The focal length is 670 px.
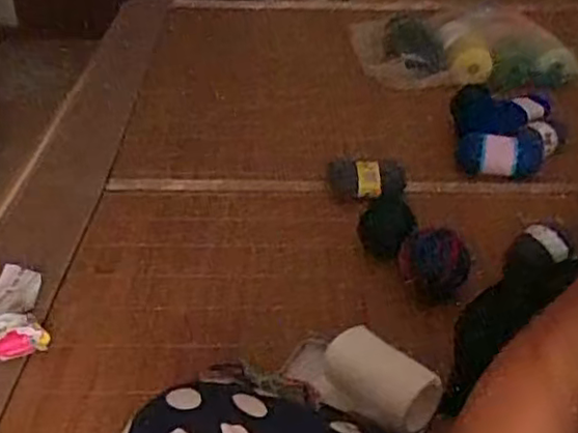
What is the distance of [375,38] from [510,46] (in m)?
0.26

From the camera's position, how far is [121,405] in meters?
0.61

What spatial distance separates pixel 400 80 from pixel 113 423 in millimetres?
836

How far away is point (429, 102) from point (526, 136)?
0.28 meters

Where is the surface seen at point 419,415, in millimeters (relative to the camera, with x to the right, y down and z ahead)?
(111, 170, 570)

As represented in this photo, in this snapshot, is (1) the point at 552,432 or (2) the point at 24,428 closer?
(1) the point at 552,432

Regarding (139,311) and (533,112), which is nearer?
(139,311)

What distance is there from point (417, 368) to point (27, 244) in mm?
512

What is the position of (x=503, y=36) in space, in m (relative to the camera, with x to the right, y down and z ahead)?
(0.395, -0.331, 1.231)

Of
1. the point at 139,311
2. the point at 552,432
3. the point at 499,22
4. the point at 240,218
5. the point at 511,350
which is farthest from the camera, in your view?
the point at 499,22

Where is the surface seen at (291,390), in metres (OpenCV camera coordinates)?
(0.002, 0.152, 0.588)

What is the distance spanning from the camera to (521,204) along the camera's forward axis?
912mm

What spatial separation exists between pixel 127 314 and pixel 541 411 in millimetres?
511

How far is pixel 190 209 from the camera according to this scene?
3.028ft

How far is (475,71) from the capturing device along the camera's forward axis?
4.138 ft

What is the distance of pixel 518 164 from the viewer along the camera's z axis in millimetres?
984

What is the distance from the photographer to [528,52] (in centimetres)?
121.5

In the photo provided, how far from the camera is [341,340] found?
0.62 m

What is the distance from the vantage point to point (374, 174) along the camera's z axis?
91.0cm

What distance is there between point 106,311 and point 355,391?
0.30 m

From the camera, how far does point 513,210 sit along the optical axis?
89.8 cm

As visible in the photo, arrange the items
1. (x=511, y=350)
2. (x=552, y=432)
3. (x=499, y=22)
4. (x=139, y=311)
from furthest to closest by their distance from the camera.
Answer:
(x=499, y=22), (x=139, y=311), (x=511, y=350), (x=552, y=432)

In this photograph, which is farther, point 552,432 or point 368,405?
point 368,405
